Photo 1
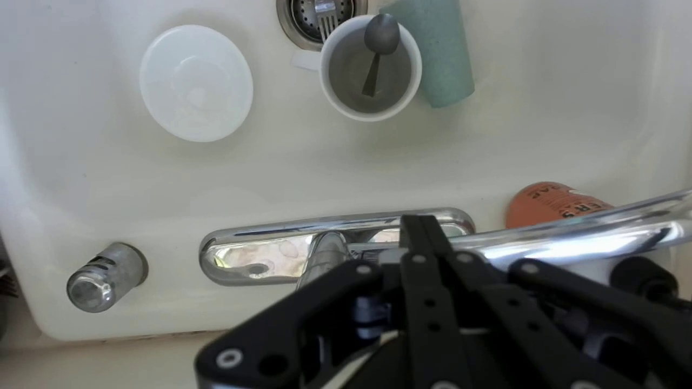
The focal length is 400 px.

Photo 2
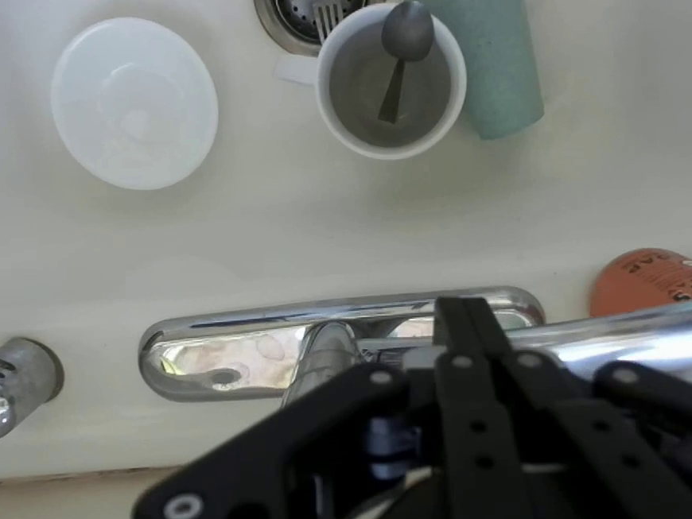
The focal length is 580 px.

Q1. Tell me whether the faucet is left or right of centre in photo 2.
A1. right

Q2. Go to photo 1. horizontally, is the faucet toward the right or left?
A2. right

